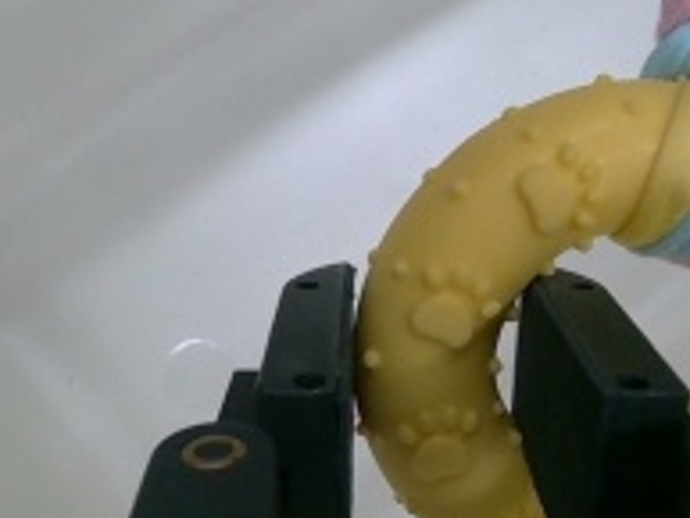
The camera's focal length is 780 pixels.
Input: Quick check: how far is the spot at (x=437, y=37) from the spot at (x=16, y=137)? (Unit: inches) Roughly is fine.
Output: About 5 in.
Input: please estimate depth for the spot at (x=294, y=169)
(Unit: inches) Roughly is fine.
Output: About 9 in.
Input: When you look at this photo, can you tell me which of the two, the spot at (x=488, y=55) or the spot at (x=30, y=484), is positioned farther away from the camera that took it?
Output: The spot at (x=488, y=55).
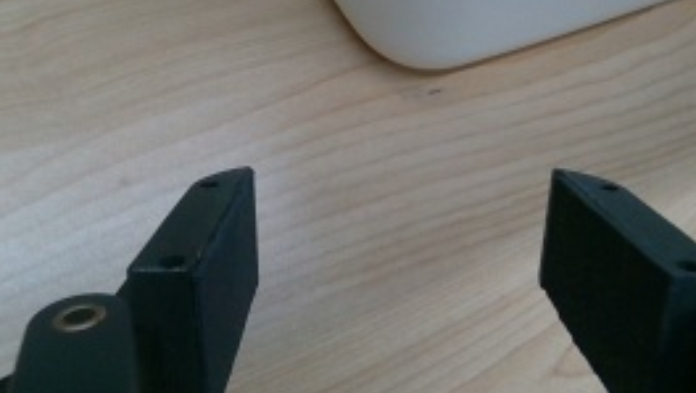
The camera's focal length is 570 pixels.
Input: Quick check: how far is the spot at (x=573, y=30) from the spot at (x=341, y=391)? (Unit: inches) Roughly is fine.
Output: About 7 in.
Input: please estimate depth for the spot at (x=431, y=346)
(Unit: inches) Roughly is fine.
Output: About 7 in.
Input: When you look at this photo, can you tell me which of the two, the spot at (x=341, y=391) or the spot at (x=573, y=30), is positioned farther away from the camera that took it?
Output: The spot at (x=573, y=30).
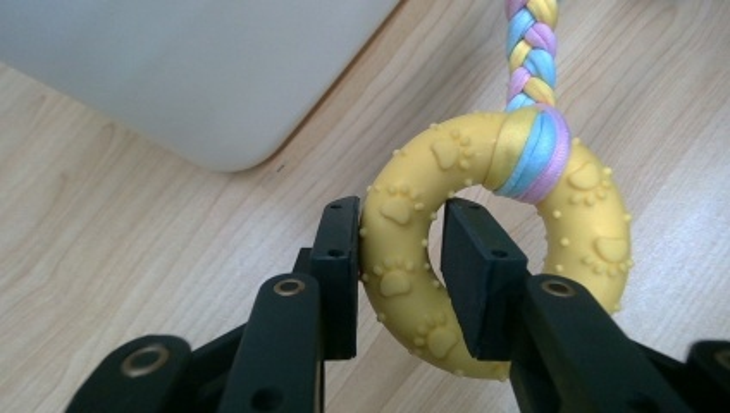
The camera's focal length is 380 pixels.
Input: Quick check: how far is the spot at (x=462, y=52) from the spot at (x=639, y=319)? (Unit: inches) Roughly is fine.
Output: About 6 in.
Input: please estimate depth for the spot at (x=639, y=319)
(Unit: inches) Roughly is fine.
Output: About 6 in.
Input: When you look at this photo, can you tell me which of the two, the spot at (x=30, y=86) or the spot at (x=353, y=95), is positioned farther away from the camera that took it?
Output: The spot at (x=30, y=86).
